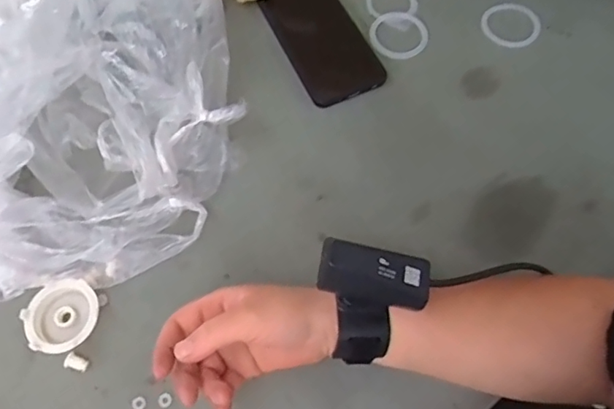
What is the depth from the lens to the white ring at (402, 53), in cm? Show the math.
Opposite edges: (368, 36), (428, 36)
Actual span parallel to the image plane ≈ 6.1 cm
Apparent span = 428 - 368 = 60 px
Focal length ≈ 520 px
Distance = focal length × actual span / apparent span = 520 × 6.1 / 60 = 52.9 cm
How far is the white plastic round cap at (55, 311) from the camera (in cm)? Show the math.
Opposite edges: (19, 316), (98, 316)
Actual span parallel to the image plane ≈ 6.1 cm
Apparent span = 98 - 19 = 79 px
Distance = focal length × actual span / apparent span = 520 × 6.1 / 79 = 40.2 cm
